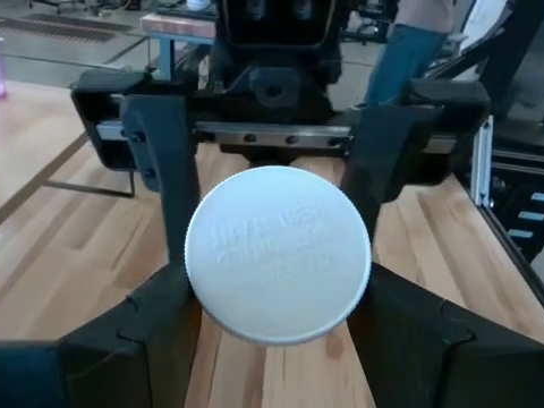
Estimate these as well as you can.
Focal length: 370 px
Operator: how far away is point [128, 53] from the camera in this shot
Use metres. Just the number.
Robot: 3.630
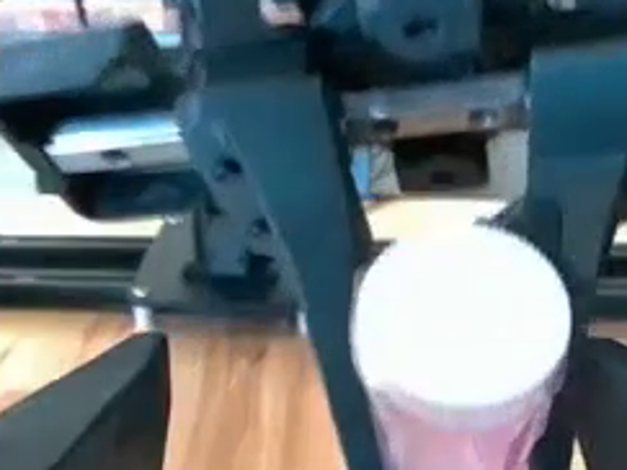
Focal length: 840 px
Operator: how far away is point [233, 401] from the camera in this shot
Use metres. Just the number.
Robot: 0.475
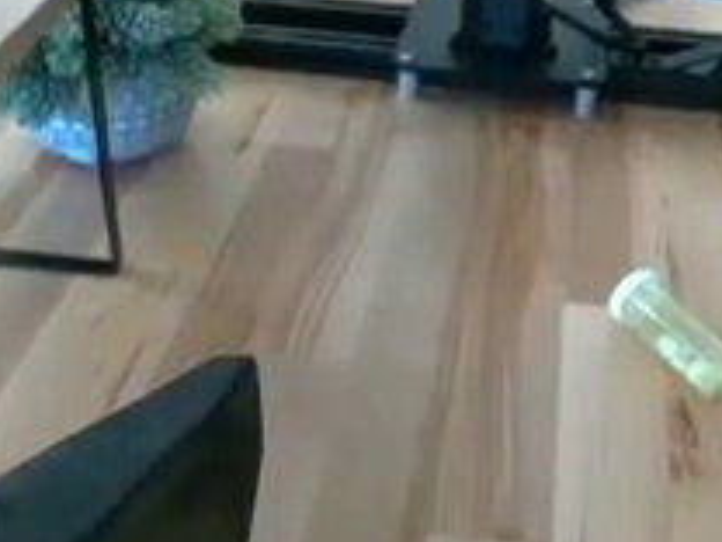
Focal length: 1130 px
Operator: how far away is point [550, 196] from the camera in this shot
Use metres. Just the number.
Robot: 0.587
